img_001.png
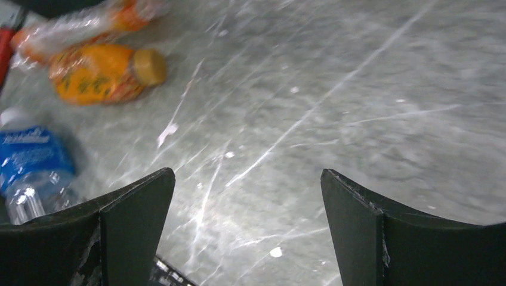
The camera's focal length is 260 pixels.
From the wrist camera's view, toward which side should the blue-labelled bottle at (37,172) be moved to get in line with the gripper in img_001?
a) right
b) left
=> a
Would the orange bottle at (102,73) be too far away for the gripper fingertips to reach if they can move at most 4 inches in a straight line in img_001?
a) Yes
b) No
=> a
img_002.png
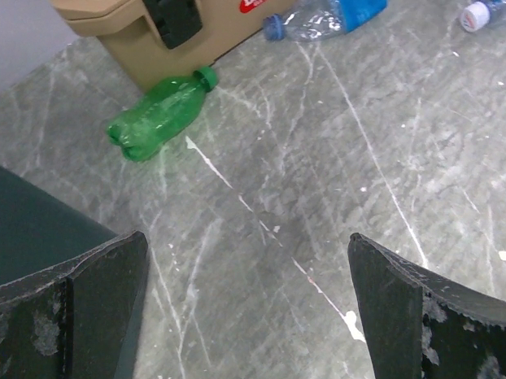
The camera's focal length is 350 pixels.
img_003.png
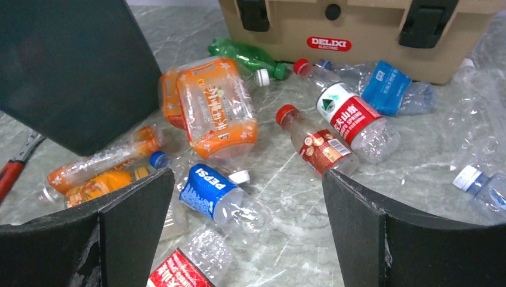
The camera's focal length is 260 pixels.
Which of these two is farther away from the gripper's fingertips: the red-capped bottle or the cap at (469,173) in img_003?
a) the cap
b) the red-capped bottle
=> a
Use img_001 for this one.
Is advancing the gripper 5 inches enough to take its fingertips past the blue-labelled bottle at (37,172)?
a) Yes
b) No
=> a
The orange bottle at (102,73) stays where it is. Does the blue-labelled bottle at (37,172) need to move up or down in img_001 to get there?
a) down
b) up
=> b
